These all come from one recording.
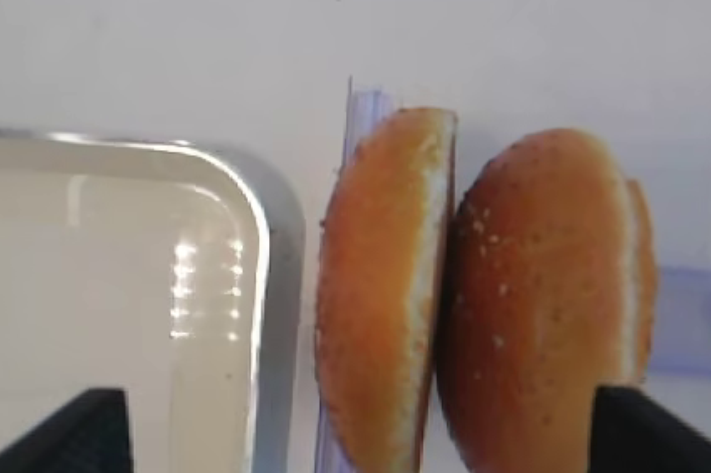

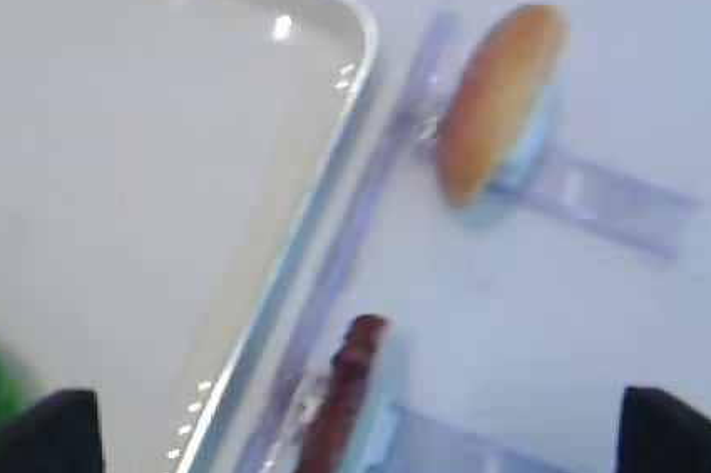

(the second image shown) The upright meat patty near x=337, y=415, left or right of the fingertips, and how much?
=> 0.7cm to the left
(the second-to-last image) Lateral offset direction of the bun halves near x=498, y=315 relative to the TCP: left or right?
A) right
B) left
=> A) right
